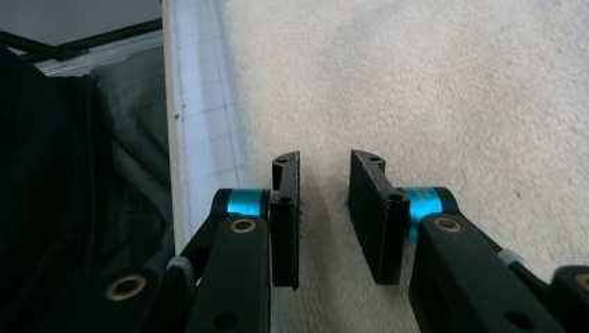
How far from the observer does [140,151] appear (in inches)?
10.14

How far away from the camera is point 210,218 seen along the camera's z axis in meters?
0.079

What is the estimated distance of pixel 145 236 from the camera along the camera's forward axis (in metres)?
0.231

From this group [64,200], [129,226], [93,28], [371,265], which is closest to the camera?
[371,265]

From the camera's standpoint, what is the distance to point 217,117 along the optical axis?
0.510 ft

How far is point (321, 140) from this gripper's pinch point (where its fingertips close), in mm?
22

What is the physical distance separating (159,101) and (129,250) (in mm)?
131

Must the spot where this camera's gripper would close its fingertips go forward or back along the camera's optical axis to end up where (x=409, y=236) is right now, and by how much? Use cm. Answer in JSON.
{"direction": "back", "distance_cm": 3.5}

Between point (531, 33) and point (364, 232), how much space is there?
149 millimetres

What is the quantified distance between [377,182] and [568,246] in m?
0.078

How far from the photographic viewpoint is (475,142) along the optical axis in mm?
130

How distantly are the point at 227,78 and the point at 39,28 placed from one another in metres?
1.663

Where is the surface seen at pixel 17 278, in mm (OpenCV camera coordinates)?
(-154, 62, 167)

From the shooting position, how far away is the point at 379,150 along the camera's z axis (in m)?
0.118

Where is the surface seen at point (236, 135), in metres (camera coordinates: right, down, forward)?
(-0.028, -0.015, 0.148)

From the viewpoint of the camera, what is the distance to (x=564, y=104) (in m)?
0.131

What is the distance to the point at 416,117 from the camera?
12.5 cm

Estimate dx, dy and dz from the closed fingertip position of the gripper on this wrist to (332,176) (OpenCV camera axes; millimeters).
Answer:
(6, -2, 2)

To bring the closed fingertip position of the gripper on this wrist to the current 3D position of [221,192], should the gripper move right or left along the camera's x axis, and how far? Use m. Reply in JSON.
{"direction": "left", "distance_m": 0.029}

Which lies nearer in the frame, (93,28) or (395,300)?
(395,300)

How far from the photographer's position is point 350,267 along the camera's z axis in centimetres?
9.9

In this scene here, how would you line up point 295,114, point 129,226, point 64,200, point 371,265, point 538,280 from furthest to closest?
point 129,226 > point 64,200 > point 295,114 > point 371,265 > point 538,280

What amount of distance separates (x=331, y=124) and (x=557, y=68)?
111 millimetres

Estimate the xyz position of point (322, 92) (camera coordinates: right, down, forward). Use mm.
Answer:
(14, -36, 147)

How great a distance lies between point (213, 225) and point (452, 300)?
0.055m

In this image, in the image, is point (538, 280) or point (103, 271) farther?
point (103, 271)

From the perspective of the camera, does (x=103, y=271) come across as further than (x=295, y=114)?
Yes
